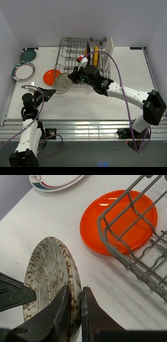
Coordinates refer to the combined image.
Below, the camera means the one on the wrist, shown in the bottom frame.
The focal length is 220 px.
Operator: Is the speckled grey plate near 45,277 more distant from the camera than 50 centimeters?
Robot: no
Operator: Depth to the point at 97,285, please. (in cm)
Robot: approximately 40.5 centimeters
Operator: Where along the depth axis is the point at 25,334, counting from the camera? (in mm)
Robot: approximately 67 millimeters
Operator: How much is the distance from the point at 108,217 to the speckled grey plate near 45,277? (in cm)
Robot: approximately 25.8 centimeters
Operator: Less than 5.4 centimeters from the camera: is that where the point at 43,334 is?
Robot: no
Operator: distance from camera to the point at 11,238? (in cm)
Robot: approximately 55.1 centimeters
